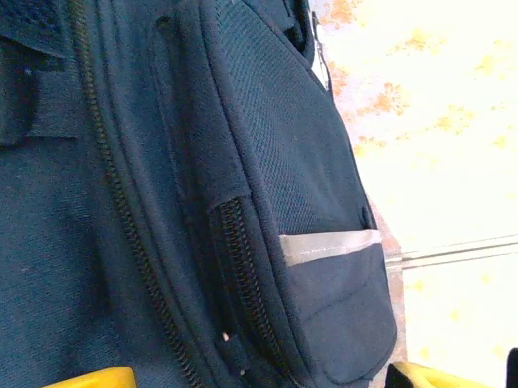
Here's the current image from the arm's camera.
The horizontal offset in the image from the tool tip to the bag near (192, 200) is 20 mm left.
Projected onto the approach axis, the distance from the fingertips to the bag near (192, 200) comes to 35 mm.
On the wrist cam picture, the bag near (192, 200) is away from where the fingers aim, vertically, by 34 mm up.
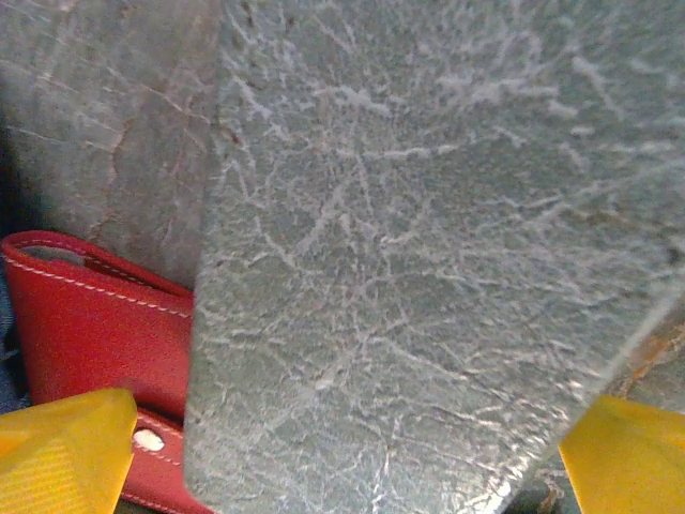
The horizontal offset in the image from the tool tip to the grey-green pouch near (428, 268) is 11 mm right.
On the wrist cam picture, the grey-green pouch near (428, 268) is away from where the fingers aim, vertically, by 46 mm up.
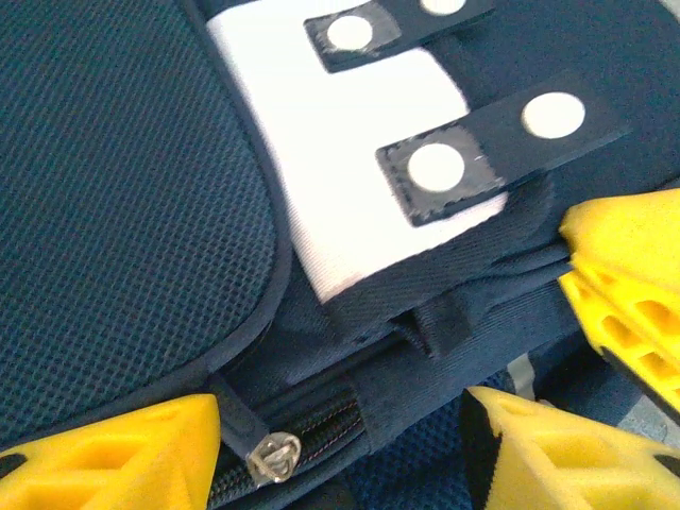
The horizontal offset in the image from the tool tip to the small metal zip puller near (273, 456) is 16 mm left.
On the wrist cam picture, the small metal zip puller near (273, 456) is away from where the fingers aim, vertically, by 13 mm down.
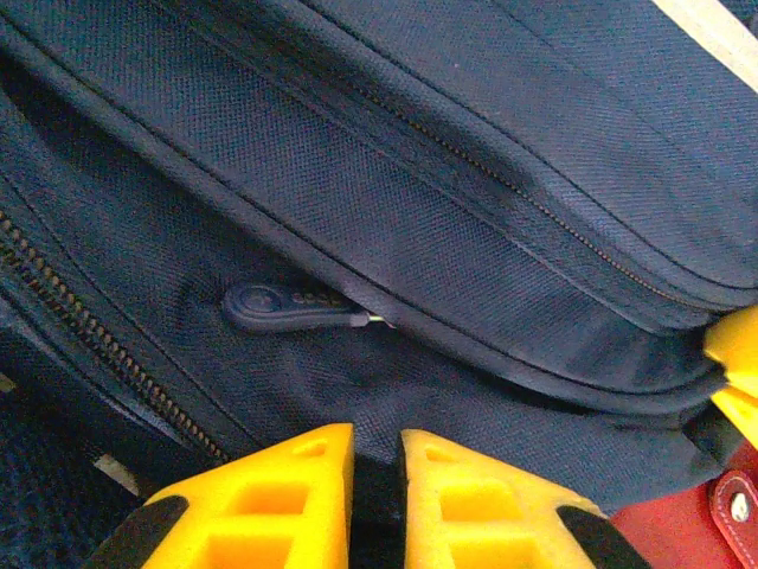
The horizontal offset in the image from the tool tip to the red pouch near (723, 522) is 120 mm right.
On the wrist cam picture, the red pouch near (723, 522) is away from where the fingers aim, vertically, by 72 mm down.
